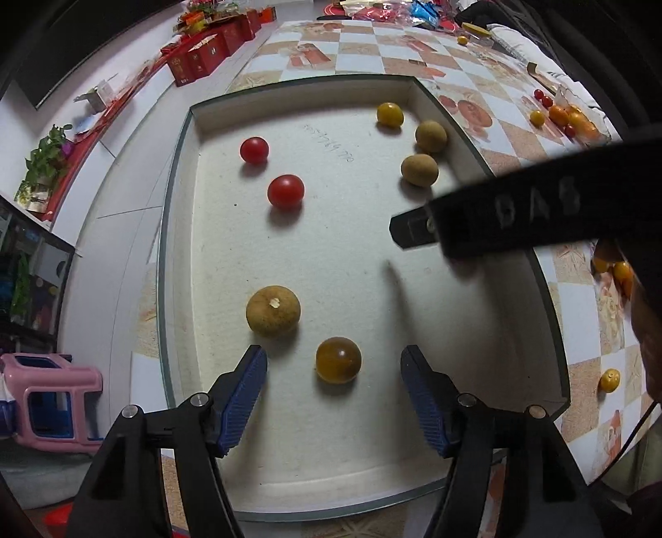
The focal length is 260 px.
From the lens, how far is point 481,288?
14.4 centimetres

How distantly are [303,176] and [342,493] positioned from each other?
0.648ft

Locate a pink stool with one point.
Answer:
(50, 397)

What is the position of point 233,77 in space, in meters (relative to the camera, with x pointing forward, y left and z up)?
(1.186, 0.663, 1.359)

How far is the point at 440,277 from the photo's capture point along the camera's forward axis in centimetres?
14.6

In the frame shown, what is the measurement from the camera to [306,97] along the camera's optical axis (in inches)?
7.28

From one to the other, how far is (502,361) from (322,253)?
13.3 centimetres

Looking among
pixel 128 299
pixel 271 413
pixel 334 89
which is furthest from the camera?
pixel 128 299

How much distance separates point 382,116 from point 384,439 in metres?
0.231

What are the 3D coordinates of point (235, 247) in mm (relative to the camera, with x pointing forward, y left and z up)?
(152, 62, 22)

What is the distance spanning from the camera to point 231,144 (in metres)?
0.181

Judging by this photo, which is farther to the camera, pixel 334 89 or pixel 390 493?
pixel 334 89

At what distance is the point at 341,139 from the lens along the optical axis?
180 millimetres

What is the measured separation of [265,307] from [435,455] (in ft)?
0.409

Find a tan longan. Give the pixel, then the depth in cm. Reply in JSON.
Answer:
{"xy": [273, 311], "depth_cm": 11.4}

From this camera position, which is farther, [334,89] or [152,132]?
[152,132]

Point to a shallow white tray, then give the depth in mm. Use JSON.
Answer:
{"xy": [178, 207], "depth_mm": 141}

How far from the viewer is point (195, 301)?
0.142 metres

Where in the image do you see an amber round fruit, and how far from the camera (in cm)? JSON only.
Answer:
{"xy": [338, 360], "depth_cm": 11.3}

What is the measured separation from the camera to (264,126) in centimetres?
18.7

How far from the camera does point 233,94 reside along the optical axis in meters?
0.163
